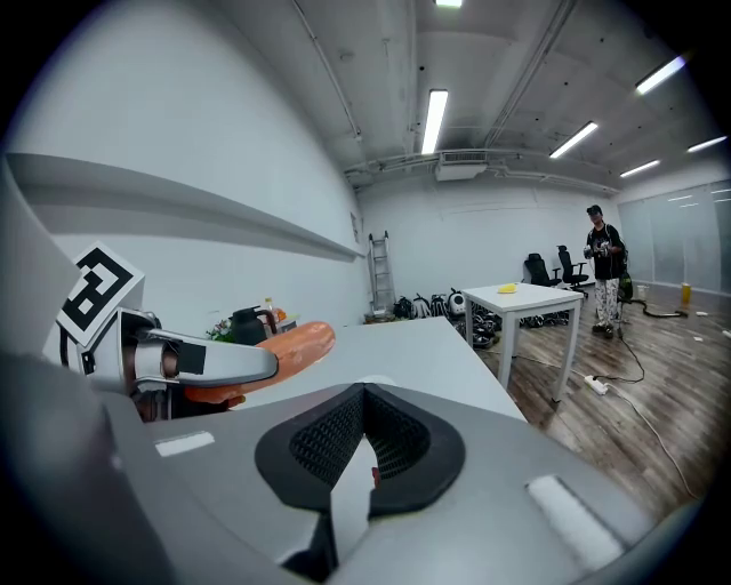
How far away from the viewer does the spot at (463, 319) sit? Use feet. About 9.5 feet.
Give me the range from the camera to the spot at (290, 290). Use feet. That's 4.3 feet.
Tell me the distance between the spot at (244, 197) and the spot at (290, 290). Use feet. I'd say 2.5 feet.
Do you think the spot at (244, 197) or the spot at (430, 168) is closer to the camera? Looks like the spot at (244, 197).
Who's closer to the camera, the spot at (272, 271) or the spot at (471, 215)? The spot at (272, 271).
